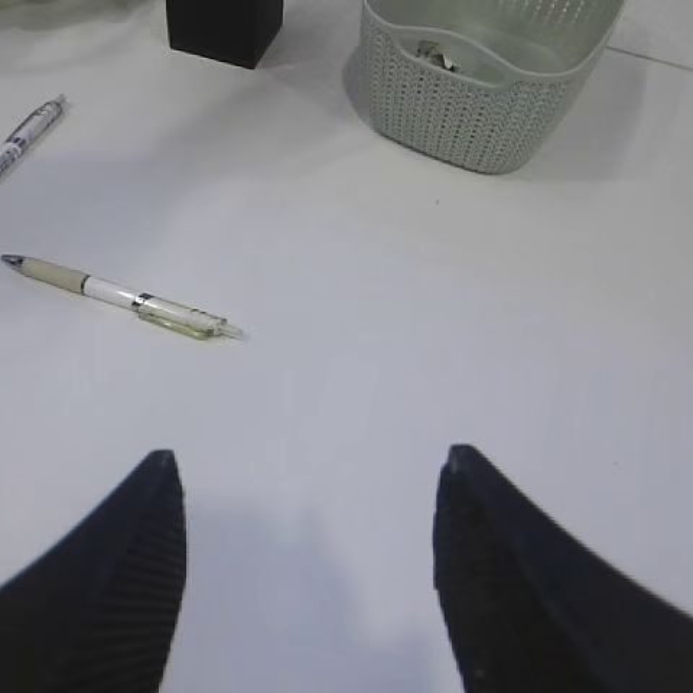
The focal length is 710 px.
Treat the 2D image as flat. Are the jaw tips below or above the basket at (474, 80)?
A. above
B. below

B

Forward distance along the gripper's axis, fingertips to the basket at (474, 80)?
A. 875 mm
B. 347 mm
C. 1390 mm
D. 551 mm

B

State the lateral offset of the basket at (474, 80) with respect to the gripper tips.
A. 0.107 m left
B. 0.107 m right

B

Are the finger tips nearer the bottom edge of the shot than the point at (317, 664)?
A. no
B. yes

A

